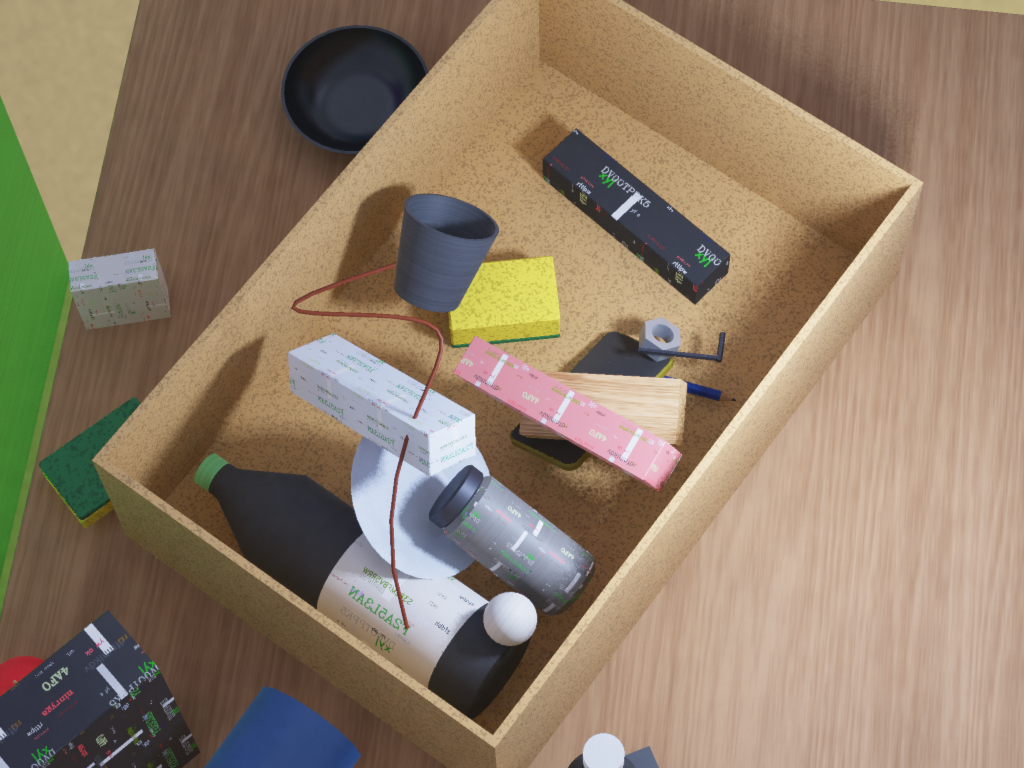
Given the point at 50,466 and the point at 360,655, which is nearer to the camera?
the point at 360,655

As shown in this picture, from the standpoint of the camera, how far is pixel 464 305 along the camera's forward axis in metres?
2.123

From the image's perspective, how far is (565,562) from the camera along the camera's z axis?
1971 mm

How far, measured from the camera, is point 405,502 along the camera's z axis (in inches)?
78.62

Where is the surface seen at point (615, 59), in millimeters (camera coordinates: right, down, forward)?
(93, -292, 2177)

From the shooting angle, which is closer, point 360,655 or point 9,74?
point 360,655

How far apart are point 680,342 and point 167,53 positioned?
0.565 metres

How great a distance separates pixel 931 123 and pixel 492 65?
413mm

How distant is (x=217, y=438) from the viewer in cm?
211.8

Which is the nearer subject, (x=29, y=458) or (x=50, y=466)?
(x=50, y=466)

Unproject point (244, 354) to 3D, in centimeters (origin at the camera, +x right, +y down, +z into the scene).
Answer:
(-22.7, -2.5, 206.0)

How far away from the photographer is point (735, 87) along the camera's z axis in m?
2.080

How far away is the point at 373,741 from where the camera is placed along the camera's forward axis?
78.99 inches

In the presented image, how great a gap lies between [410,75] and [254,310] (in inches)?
13.49

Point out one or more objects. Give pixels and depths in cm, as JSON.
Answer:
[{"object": "hex key", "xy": [690, 355], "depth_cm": 208.3}]

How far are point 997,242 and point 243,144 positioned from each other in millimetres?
696

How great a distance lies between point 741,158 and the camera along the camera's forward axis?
2.173 m

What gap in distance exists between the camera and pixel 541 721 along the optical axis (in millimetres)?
1928
